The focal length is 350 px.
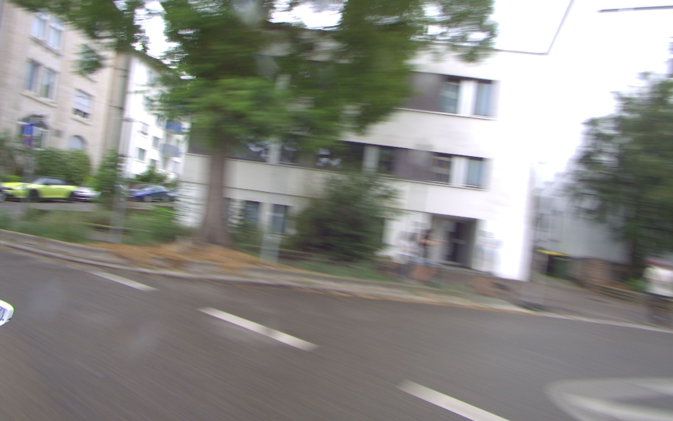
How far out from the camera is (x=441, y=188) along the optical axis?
51.1ft

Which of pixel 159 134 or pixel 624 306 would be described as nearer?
pixel 624 306

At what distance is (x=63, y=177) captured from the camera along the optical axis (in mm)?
23516

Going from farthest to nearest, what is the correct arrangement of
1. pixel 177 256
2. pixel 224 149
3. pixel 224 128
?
pixel 224 149, pixel 177 256, pixel 224 128

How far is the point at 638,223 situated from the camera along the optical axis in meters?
14.5

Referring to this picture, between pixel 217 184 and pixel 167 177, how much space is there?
3527 centimetres

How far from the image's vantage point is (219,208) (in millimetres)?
7976

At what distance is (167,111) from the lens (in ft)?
25.6

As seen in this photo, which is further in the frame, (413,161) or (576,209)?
(576,209)

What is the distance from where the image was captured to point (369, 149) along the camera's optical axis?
15955 mm

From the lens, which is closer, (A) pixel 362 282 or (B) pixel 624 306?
(A) pixel 362 282

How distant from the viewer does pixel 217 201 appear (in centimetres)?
790

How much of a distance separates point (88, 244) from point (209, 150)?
4.61 metres

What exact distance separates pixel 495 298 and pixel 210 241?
7.45 m

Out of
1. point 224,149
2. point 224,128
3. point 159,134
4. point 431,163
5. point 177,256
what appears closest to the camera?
point 224,128

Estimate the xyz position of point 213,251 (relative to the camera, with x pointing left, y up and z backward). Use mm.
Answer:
(2647, -644, -7368)

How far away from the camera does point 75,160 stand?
83.3 feet

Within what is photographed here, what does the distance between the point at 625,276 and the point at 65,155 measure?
34.9 meters

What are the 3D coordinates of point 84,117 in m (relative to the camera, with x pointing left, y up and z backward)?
(21.05, 8.21, -28.75)

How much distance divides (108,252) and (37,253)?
1.49 meters

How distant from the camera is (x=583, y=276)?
1607cm

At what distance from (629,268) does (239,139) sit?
18.8 metres

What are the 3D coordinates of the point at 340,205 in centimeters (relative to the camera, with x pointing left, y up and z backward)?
(-8, 47, -1201)
